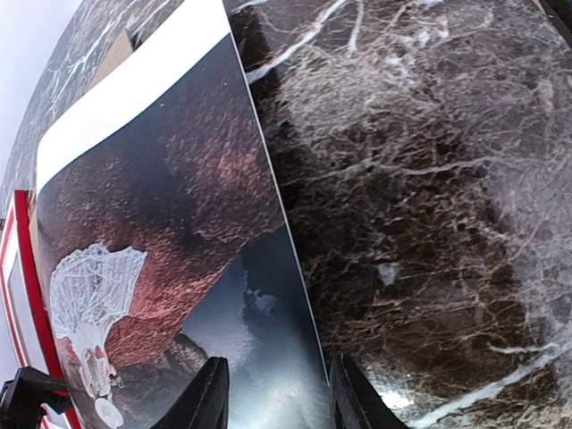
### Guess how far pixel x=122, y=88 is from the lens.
17.3 cm

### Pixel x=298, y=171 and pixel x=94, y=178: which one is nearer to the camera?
pixel x=298, y=171

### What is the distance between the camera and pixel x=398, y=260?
9.8 cm

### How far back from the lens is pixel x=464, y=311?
8.5 cm

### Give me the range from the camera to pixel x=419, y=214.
9.4 cm

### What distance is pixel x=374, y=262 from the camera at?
10.2 cm

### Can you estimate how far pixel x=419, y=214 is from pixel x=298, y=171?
4.8 cm

